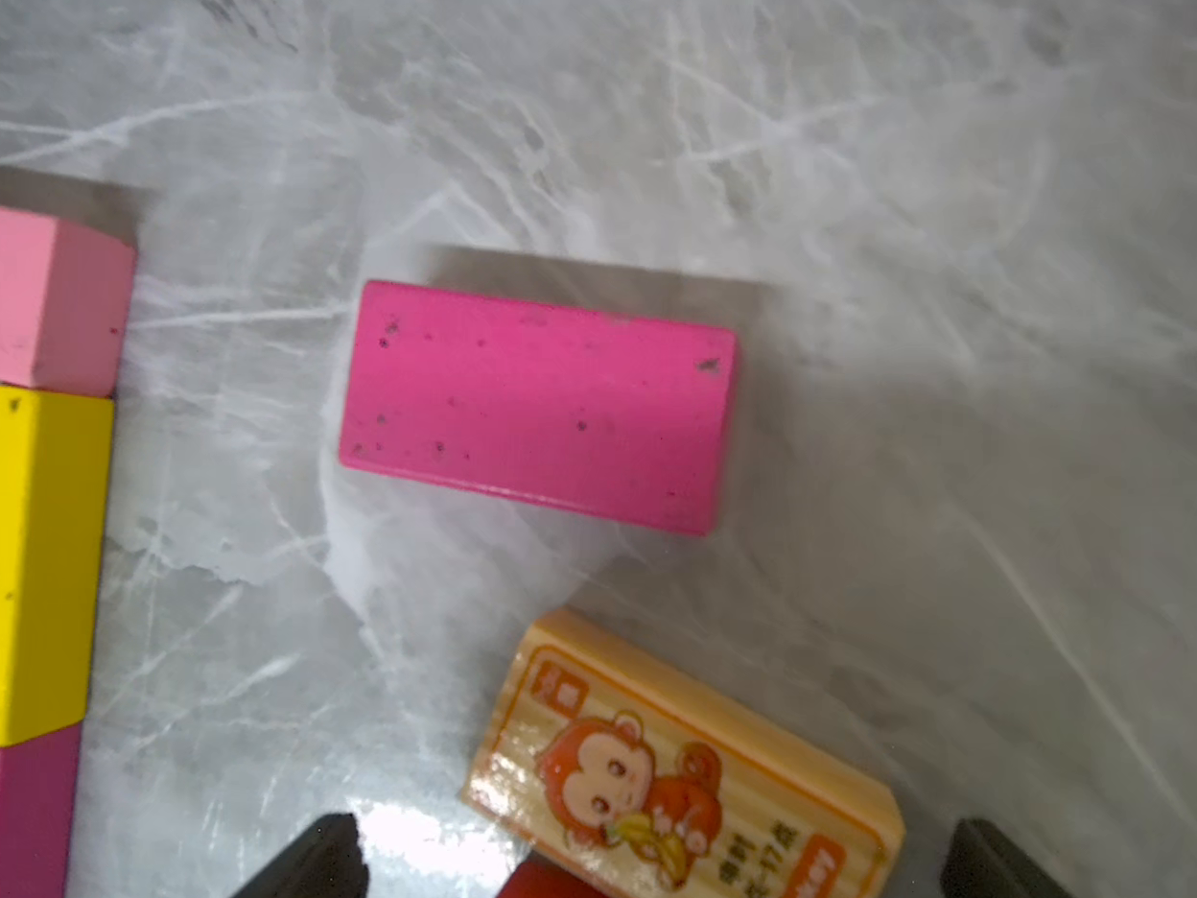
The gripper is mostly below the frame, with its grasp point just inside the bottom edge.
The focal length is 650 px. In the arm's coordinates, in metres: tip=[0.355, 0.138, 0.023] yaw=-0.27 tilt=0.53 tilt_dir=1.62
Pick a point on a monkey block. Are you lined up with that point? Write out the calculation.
Monkey block: at (687, 809)
Spot straight below the gripper: (659, 853)
Offset right in the picture: about 0.004 m
Offset up in the picture: about 0.007 m
Picture right, in the arm's axes = (cos(yaw), sin(yaw)) = (cos(-0.27), sin(-0.27)) = (0.964, -0.267)
Picture up, in the arm's axes = (-sin(yaw), cos(yaw)) = (0.267, 0.964)
Move = offset right * picture right + offset up * picture up = 0.004 * (0.964, -0.267) + 0.007 * (0.267, 0.964) = (0.006, 0.006) m
Target = tip + move = (0.355, 0.138) + (0.006, 0.006) = (0.361, 0.144) m
Distance to move = sqrt(0.006^2 + 0.006^2) = 0.008 m
Lined up (within 0.02 m)? 0.008 < 0.02, so yes
